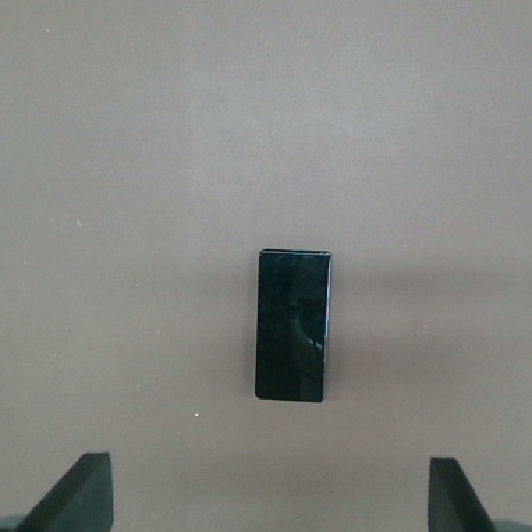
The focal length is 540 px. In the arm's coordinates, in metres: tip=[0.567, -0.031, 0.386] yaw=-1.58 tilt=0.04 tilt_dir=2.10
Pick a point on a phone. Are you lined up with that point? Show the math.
Phone: at (294, 277)
Where the gripper would land: (308, 282)
Error right in the picture ≈ -0.013 m
Error up in the picture ≈ 0.006 m
Picture right, in the arm's axes = (cos(yaw), sin(yaw)) = (cos(-1.58), sin(-1.58)) = (-0.009, -1.000)
Picture up, in the arm's axes = (-sin(yaw), cos(yaw)) = (1.000, -0.009)
Move = error right · picture right + error up · picture up = -0.013 · (-0.009, -1.000) + 0.006 · (1.000, -0.009) = (0.006, 0.013) m
Target = tip + move = (0.567, -0.031) + (0.006, 0.013) = (0.573, -0.018) m
Distance to move = √(0.006² + 0.013²) = 0.014 m
Lined up (within 0.02 m)? 0.014 < 0.02, so yes
